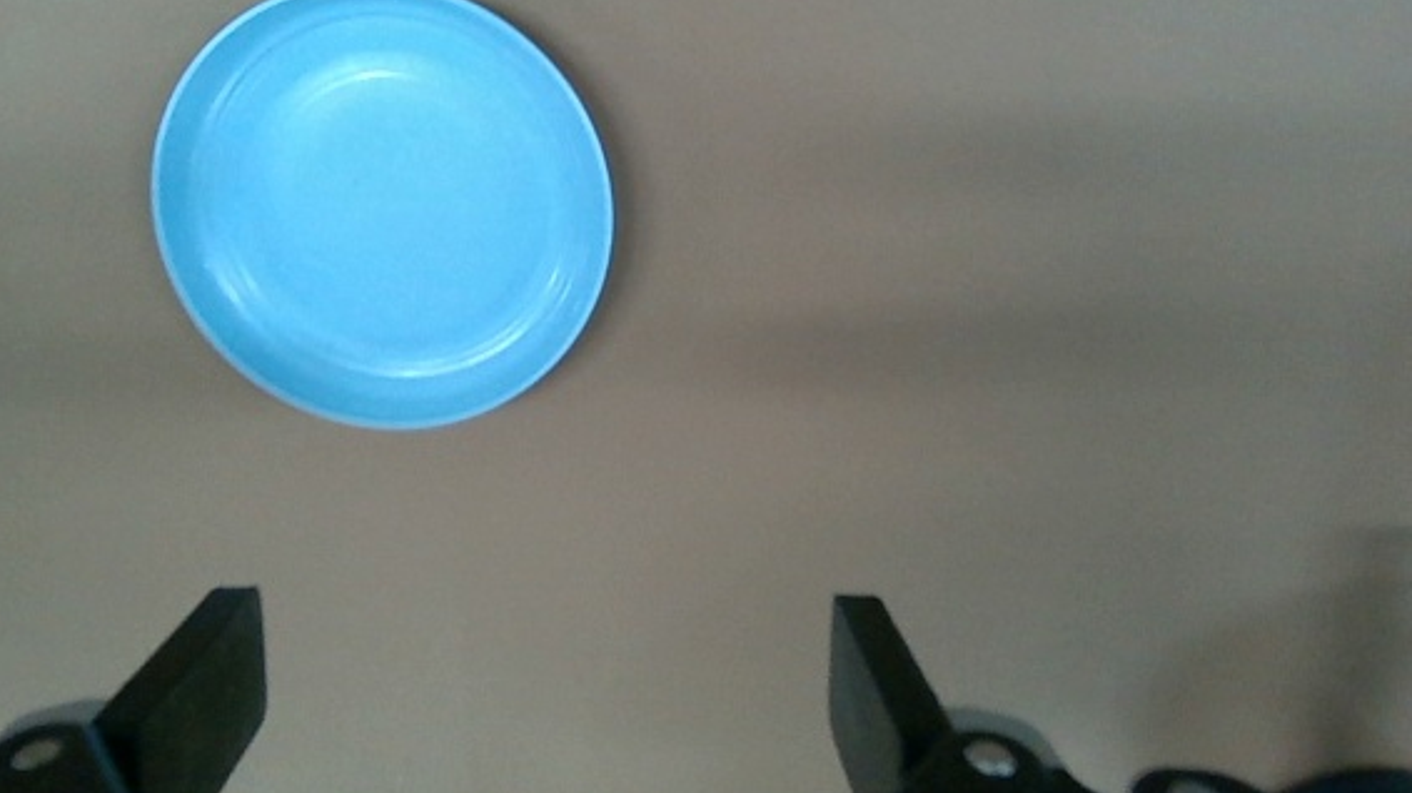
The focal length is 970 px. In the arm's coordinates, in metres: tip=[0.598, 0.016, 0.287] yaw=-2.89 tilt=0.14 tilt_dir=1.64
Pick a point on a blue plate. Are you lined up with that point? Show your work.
Blue plate: at (385, 198)
Spot straight below the gripper: (604, 248)
Offset right in the picture ~ -0.097 m
Offset up in the picture ~ 0.020 m
Picture right, in the arm's axes = (cos(yaw), sin(yaw)) = (cos(-2.89), sin(-2.89)) = (-0.969, -0.249)
Picture up, in the arm's axes = (-sin(yaw), cos(yaw)) = (0.249, -0.969)
Move = offset right * picture right + offset up * picture up = -0.097 * (-0.969, -0.249) + 0.020 * (0.249, -0.969) = (0.099, 0.005) m
Target = tip + move = (0.598, 0.016) + (0.099, 0.005) = (0.697, 0.021) m
Distance to move = sqrt(0.099**2 + 0.005**2) = 0.099 m
Lined up (within 0.02 m)? 0.099 >= 0.02, so no
